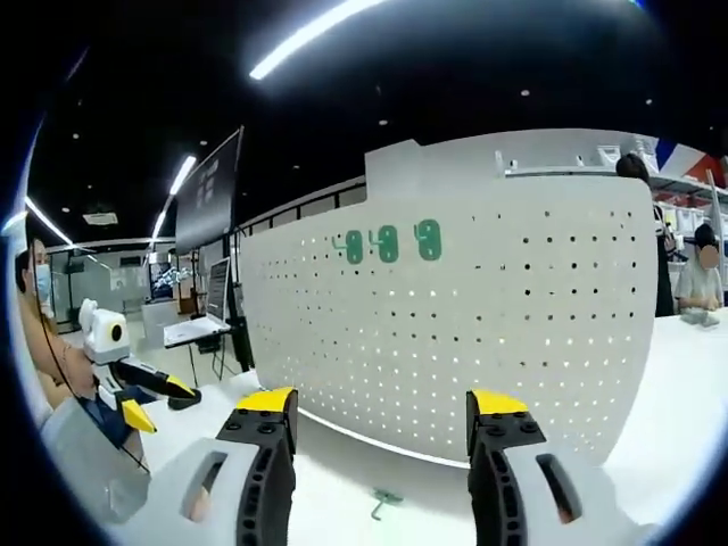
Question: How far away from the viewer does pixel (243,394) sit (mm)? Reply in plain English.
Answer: Pixel (243,394) sits 482 millimetres from the camera.

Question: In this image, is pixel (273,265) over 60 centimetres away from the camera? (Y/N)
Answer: N.

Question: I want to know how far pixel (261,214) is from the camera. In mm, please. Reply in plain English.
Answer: The estimated depth of pixel (261,214) from the camera is 4729 millimetres.

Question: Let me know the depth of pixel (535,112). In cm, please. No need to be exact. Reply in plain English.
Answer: Pixel (535,112) sits 171 centimetres from the camera.

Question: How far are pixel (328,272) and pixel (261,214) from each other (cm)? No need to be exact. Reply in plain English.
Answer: The actual distance between pixel (328,272) and pixel (261,214) is close to 525 centimetres.

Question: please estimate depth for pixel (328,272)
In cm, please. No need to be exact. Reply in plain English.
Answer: In camera coordinates, pixel (328,272) has a depth of 34 centimetres.

